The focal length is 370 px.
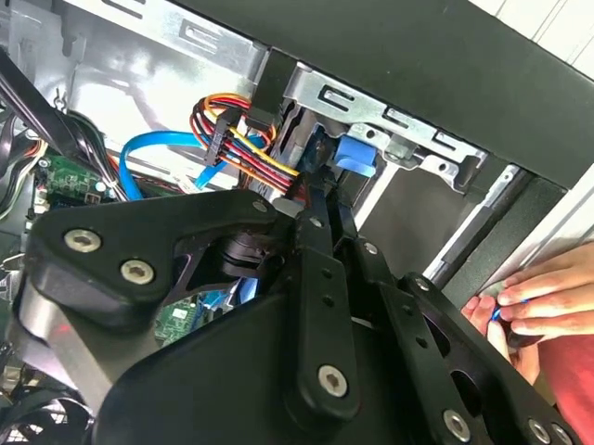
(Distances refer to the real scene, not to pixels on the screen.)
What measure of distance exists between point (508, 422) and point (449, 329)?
0.028 meters

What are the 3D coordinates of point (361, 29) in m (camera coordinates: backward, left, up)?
(-0.111, -0.020, 0.058)

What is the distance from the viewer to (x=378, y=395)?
0.073 m

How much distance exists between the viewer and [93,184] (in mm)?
292

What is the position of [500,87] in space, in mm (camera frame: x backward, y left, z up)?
(-123, -70, 45)

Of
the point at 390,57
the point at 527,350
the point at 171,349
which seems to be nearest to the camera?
the point at 171,349

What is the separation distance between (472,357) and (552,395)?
697 millimetres

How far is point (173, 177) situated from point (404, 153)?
0.718 feet

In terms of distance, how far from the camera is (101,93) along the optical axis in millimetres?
274

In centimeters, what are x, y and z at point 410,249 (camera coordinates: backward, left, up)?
(-22.0, -6.9, -1.7)

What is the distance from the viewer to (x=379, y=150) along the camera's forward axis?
151 mm

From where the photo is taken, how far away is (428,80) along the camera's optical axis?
120mm

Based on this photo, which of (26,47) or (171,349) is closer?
(171,349)

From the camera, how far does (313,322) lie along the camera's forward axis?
73 millimetres

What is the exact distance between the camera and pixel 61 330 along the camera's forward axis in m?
0.064

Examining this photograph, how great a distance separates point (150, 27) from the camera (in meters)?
0.108

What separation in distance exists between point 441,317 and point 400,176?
171 millimetres

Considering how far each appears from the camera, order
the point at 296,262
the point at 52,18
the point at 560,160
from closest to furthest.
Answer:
1. the point at 296,262
2. the point at 560,160
3. the point at 52,18

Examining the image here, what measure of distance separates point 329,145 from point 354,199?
2.8cm

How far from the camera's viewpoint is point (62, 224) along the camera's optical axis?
69 mm

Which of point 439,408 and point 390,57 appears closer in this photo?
point 439,408

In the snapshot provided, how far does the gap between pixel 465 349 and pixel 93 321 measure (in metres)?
0.090
